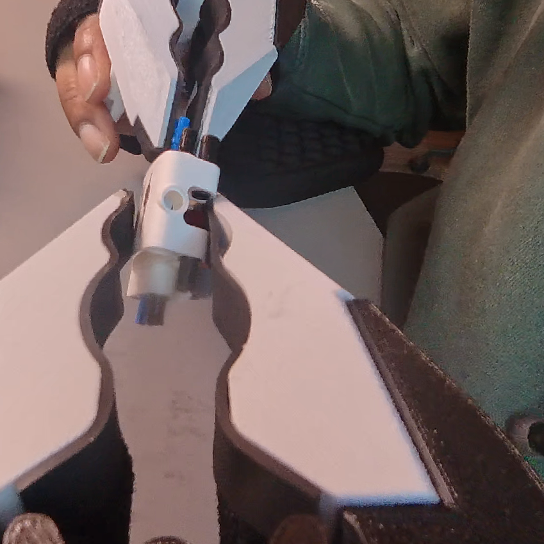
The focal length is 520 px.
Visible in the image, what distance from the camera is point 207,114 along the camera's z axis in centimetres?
15.3

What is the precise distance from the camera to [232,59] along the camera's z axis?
0.551 feet

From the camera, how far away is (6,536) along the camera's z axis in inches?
2.15

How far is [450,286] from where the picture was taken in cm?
25.9

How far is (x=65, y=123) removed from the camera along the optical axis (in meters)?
0.324

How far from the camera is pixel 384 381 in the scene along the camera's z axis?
8.5cm

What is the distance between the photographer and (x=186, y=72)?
0.747ft

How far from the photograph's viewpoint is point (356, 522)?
0.066 m

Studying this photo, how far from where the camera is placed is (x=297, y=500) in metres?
0.070
